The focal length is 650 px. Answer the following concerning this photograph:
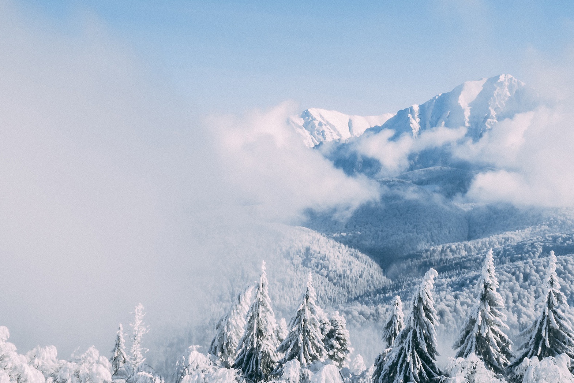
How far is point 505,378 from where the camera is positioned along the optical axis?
3032 cm

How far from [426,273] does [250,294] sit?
55.0 ft

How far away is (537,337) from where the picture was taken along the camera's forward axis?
33.4m

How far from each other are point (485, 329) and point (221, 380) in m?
13.8

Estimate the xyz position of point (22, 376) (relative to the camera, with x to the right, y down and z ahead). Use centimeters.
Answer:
(-1190, 847, 3233)

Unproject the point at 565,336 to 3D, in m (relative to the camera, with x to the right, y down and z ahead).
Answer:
(14.91, 7.73, 33.20)

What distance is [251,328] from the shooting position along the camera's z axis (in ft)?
126

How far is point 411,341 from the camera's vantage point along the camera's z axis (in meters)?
31.1

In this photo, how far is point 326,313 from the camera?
4607 cm

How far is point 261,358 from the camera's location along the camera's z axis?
37.5 metres

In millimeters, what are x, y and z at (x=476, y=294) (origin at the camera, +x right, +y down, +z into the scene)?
(10508, 5647, 34530)

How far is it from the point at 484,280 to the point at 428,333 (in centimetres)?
454

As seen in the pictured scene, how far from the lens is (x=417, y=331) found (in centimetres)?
3129

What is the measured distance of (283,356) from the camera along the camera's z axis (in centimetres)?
3751

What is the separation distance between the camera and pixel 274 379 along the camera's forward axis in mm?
32216
